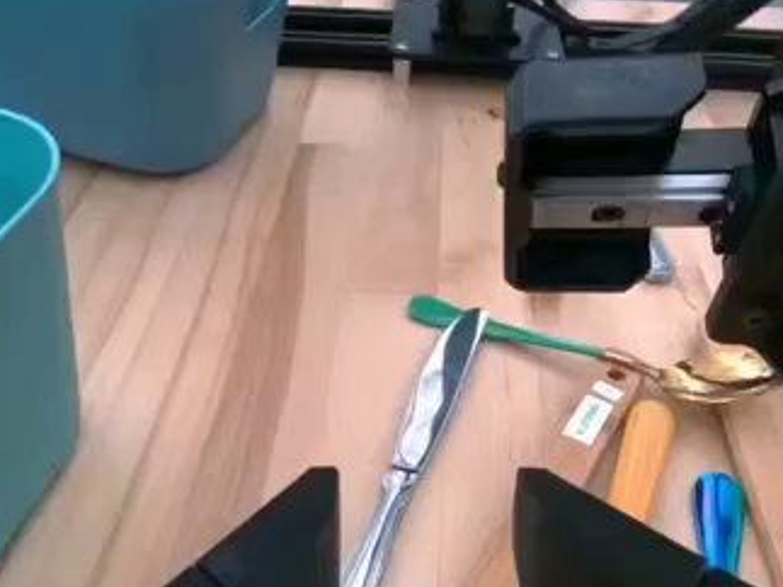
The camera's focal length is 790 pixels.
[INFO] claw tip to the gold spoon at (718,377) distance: 25.2 centimetres
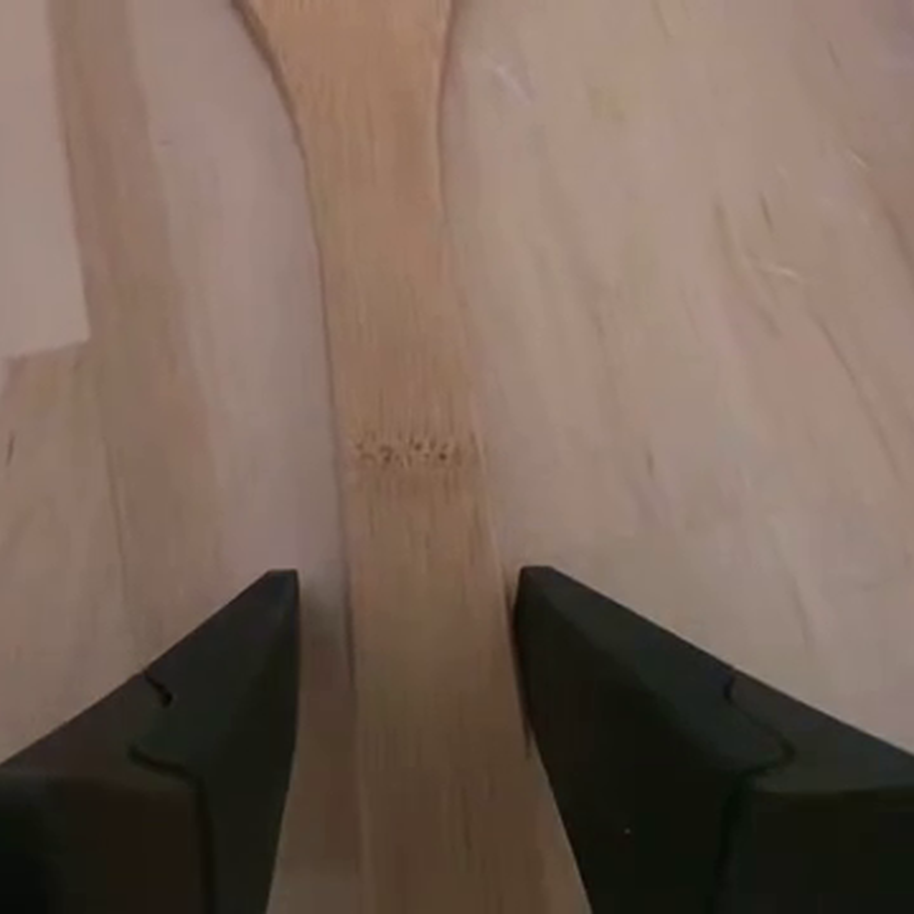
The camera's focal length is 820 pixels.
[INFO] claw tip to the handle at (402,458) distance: 1.9 centimetres
